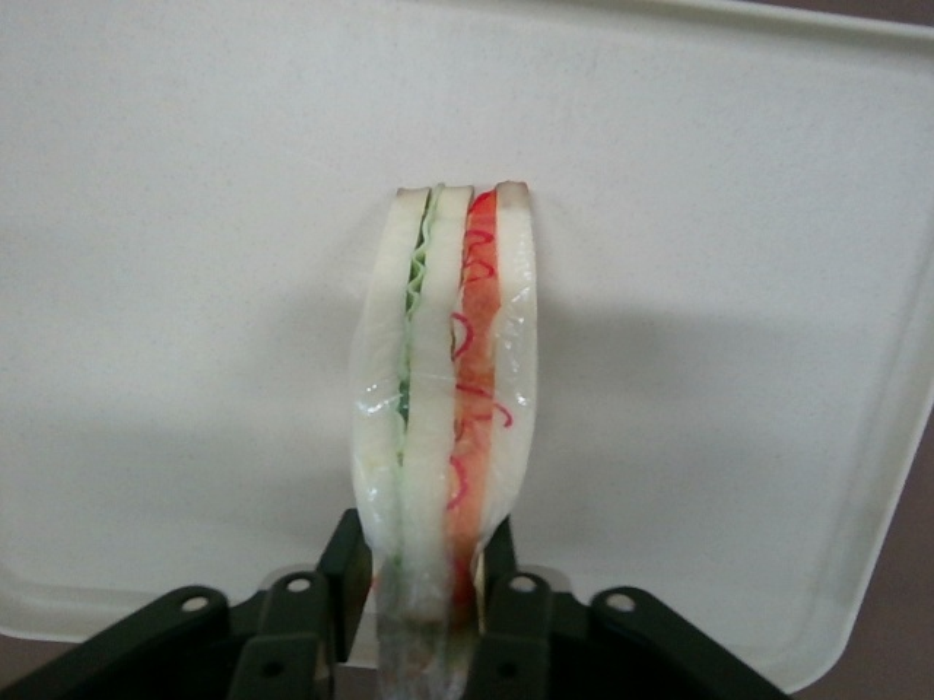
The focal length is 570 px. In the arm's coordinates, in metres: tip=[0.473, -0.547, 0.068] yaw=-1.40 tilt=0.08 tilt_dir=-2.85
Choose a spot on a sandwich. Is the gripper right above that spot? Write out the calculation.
Sandwich: at (445, 394)
Going straight down, the gripper lands at: (429, 538)
Error right in the picture ~ 0.006 m
Error up in the picture ~ 0.046 m
Picture right, in the arm's axes = (cos(yaw), sin(yaw)) = (cos(-1.40), sin(-1.40)) = (0.170, -0.985)
Picture up, in the arm's axes = (-sin(yaw), cos(yaw)) = (0.985, 0.170)
Move = error right * picture right + error up * picture up = 0.006 * (0.170, -0.985) + 0.046 * (0.985, 0.170) = (0.046, 0.002) m
Goal = tip + move = (0.473, -0.547) + (0.046, 0.002) = (0.519, -0.545) m
Distance to move = sqrt(0.046**2 + 0.002**2) = 0.046 m
Lined up (within 0.02 m)? 0.046 >= 0.02, so no
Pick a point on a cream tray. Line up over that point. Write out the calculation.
Cream tray: at (175, 292)
Going straight down, the gripper lands at: (429, 538)
Error right in the picture ~ -0.095 m
Error up in the picture ~ 0.064 m
Picture right, in the arm's axes = (cos(yaw), sin(yaw)) = (cos(-1.40), sin(-1.40)) = (0.170, -0.985)
Picture up, in the arm's axes = (-sin(yaw), cos(yaw)) = (0.985, 0.170)
Move = error right * picture right + error up * picture up = -0.095 * (0.170, -0.985) + 0.064 * (0.985, 0.170) = (0.047, 0.104) m
Goal = tip + move = (0.473, -0.547) + (0.047, 0.104) = (0.520, -0.443) m
Distance to move = sqrt(0.047**2 + 0.104**2) = 0.114 m
Lined up before moving (within 0.02 m)? 0.114 >= 0.02, so no
